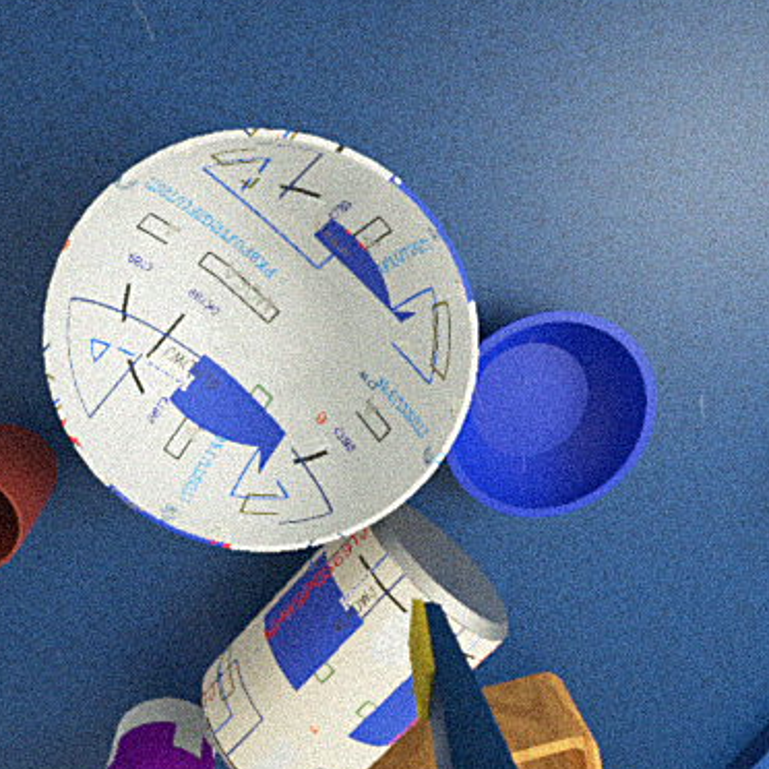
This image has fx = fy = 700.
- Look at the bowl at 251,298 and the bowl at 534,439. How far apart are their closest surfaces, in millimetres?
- 14 millimeters
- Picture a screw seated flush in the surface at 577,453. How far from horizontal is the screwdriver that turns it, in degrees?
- 39°
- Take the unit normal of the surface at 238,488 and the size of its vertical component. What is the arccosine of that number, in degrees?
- 62°
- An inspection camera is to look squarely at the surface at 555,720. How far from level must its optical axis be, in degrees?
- 0°
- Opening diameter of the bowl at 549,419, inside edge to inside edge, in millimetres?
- 76 millimeters
